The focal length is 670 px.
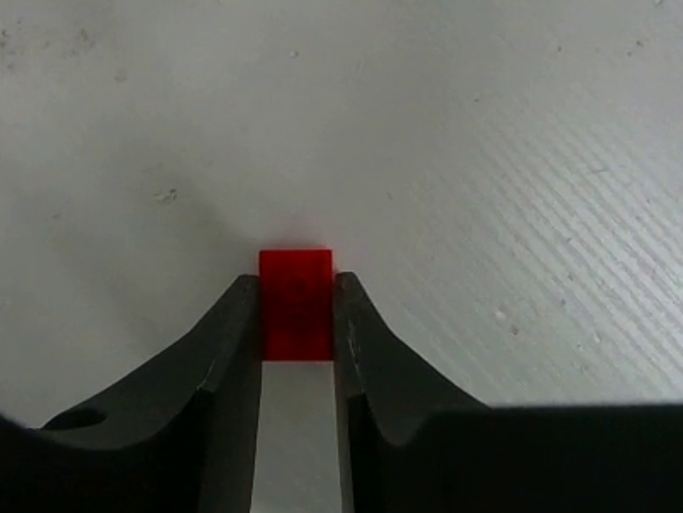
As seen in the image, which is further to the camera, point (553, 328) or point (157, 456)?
point (553, 328)

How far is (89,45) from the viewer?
0.511 feet

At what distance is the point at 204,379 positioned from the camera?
8.9cm

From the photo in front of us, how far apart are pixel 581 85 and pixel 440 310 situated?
2.37 inches

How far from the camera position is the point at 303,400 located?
0.16 m

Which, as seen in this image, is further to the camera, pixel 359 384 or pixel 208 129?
pixel 208 129

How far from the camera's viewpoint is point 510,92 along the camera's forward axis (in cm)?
15.2

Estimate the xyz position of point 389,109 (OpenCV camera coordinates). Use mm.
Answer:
(11, -34, 153)

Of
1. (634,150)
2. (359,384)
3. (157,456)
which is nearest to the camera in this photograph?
(157,456)

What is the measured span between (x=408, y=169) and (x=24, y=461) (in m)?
0.12

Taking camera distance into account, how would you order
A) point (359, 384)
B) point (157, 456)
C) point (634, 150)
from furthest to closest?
point (634, 150) → point (359, 384) → point (157, 456)

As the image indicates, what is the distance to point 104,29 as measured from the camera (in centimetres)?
15.5

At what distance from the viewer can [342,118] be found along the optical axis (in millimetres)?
154

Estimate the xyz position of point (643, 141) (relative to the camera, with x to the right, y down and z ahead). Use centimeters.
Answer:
(6.8, -2.6, 15.1)

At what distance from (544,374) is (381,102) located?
7.2cm

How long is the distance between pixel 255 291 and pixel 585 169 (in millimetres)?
79

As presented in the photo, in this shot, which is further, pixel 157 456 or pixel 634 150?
pixel 634 150

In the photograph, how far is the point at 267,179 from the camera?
155mm

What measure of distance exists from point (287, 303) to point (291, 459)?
0.04 m

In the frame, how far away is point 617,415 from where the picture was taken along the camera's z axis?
0.115 ft

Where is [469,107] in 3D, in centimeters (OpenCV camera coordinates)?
(2.9, -3.4, 15.2)

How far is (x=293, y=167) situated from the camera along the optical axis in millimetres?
155

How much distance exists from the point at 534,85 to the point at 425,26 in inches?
1.12
